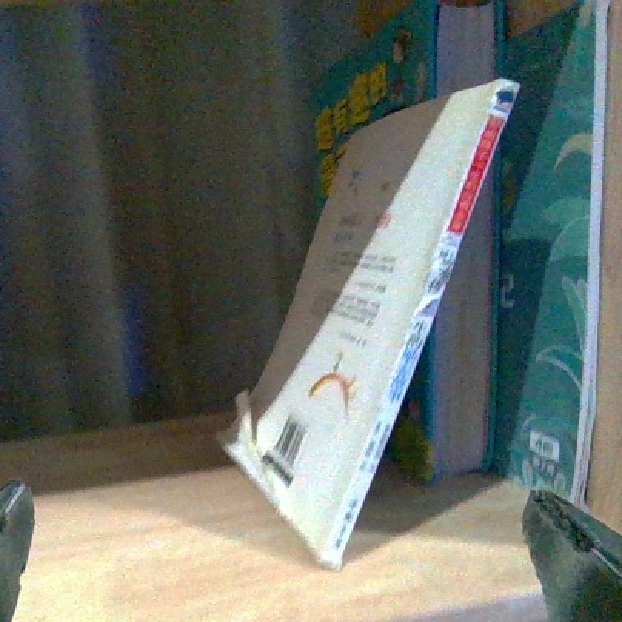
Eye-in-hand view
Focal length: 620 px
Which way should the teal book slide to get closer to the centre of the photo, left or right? Left.
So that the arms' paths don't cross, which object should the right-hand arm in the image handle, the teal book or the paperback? The teal book.
